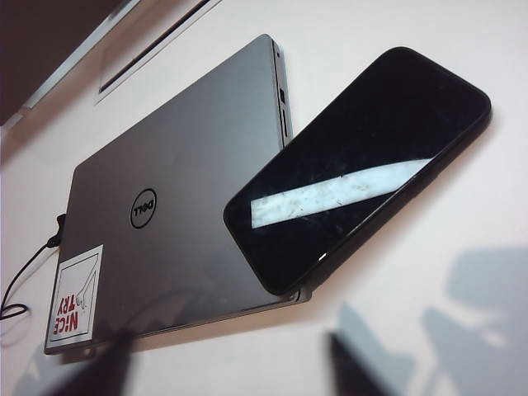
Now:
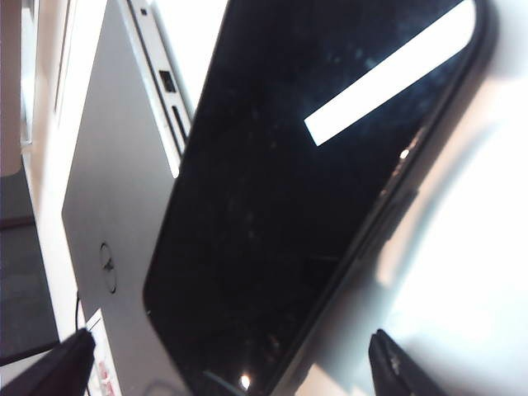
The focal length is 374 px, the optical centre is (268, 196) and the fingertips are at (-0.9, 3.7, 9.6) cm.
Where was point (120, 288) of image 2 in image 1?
[153, 223]
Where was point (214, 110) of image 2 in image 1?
[337, 112]
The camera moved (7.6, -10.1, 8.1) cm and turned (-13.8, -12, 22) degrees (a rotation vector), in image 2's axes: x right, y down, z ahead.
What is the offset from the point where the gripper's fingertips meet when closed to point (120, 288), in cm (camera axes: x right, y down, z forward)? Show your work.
In image 1: (153, 223)
Lens distortion: small
Corrected for the turn = (153, 223) rotated by (13.8, 12, -22) degrees = (234, 160)
Disparity in y = 160 - 288 = -128 px
Pixels from centre = 160 - 196 = -36 px
Depth = (focal length * move down - pixels from centre * move ahead) / disparity = (374 * (-10.1) - (-36) * 8.1) / (-128) = (-3777.4 - (-291.6)) / (-128) = -3485.8 / (-128) = 27.2 cm
Right of the camera = (x - centre x) * depth / focal length = (120 - 268) * 27.2 / 374 = -10.8 cm
Down from the camera = (y - centre y) * depth / focal length = (288 - 196) * 27.2 / 374 = 6.7 cm
Offset = (right, down, depth) - fingertips = (-10.8, 6.7, 27.2) - (-0.9, 3.7, 9.6) = (-9.9, 3.0, 17.6) cm
Would the fingertips close on that exact spot? no
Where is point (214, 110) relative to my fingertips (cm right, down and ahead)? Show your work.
In image 1: (337, 112)
Lens distortion: small
Corrected for the turn = (337, 112) rotated by (13.8, 12, -22) degrees = (370, -37)
Disparity in x = 370 - 214 = 156 px
Pixels from centre = 370 - 268 = 102 px
Depth = (focal length * move right - pixels from centre * move ahead) / disparity = (374 * 7.6 - 102 * 8.1) / 156 = (2842.4 - 826.2) / 156 = 2016.2 / 156 = 12.9 cm
Right of the camera = (x - centre x) * depth / focal length = (214 - 268) * 12.9 / 374 = -1.9 cm
Down from the camera = (y - centre y) * depth / focal length = (110 - 196) * 12.9 / 374 = -3.0 cm
Offset = (right, down, depth) - fingertips = (-1.9, -3.0, 12.9) - (-0.9, 3.7, 9.6) = (-1.0, -6.7, 3.3) cm
Would the fingertips close on that exact spot? no
